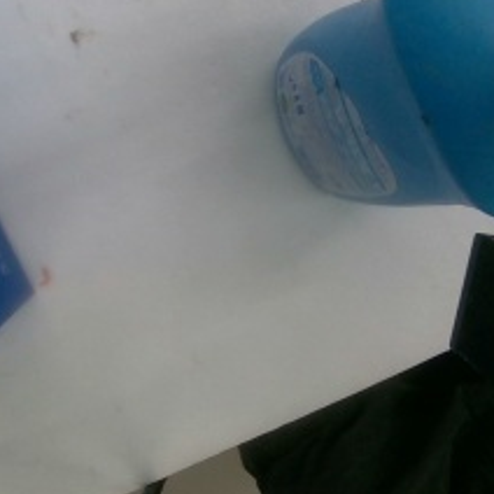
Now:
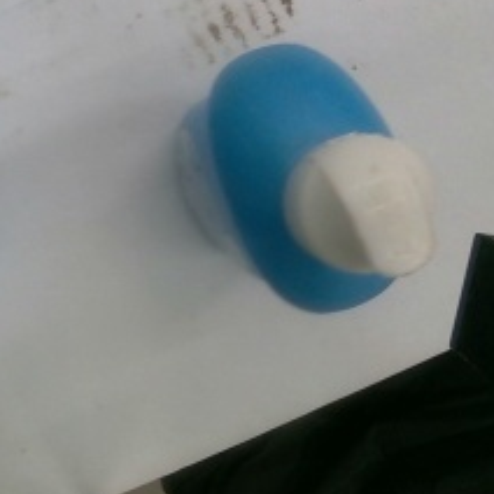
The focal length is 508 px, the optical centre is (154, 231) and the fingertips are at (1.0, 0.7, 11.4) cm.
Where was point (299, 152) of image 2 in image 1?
out of view
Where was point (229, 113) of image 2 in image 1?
out of view
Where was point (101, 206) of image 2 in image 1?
[194, 149]
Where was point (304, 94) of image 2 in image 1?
out of view
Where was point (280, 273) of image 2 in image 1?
[482, 178]
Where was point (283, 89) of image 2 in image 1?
out of view
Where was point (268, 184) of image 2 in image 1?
[481, 66]
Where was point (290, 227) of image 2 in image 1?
out of view
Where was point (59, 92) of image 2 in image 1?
[147, 28]
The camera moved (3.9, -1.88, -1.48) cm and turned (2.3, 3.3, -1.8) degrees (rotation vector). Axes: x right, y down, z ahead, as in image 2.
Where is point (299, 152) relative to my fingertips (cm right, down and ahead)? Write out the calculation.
Same point in image 1: out of view, so can't triangulate
Depth ~ 13.1 cm
Right of the camera = (x - centre x) * depth / focal length = (299 - 154) * 13.1 / 508 = 3.7 cm
Down from the camera = (y - centre y) * depth / focal length = (152 - 231) * 13.1 / 508 = -2.0 cm
Offset = (right, down, depth) - fingertips = (3.7, -2.0, 13.1) - (1.0, 0.7, 11.4) = (2.7, -2.7, 1.7) cm
Would the fingertips close on that exact spot? no
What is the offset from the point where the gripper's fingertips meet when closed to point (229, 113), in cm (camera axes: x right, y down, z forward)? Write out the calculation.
Same point in image 1: out of view, so can't triangulate
Depth ~ 14.6 cm
Right of the camera = (x - centre x) * depth / focal length = (229 - 154) * 14.6 / 508 = 2.2 cm
Down from the camera = (y - centre y) * depth / focal length = (113 - 231) * 14.6 / 508 = -3.4 cm
Offset = (right, down, depth) - fingertips = (2.2, -3.4, 14.6) - (1.0, 0.7, 11.4) = (1.2, -4.1, 3.2) cm
Would the fingertips close on that exact spot? no
